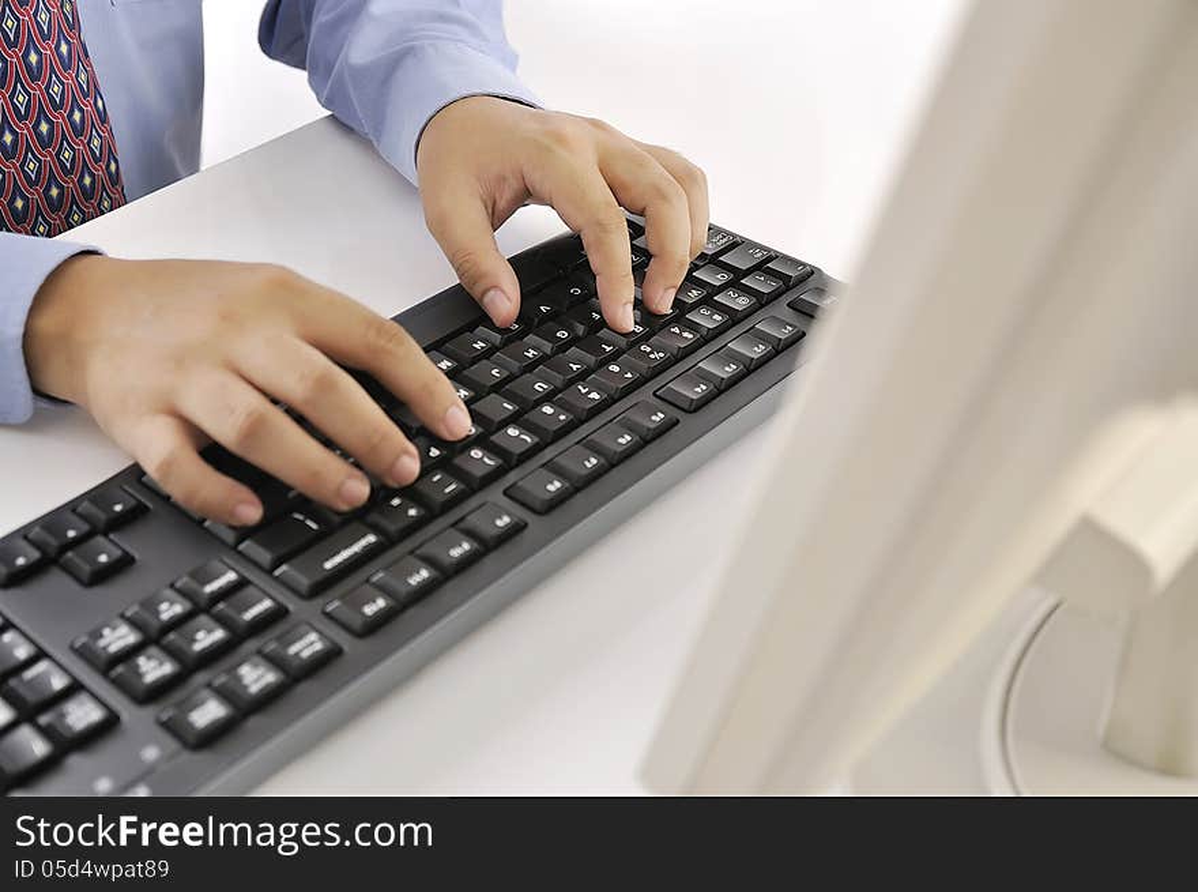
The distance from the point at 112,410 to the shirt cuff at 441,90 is 26.4 cm.
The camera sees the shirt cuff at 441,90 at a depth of 93.2 cm.
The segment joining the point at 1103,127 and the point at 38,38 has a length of 65.2 cm.
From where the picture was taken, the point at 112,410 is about 74.4 cm away.
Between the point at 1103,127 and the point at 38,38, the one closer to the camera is the point at 1103,127.
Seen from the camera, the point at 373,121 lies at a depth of 94.4 cm.
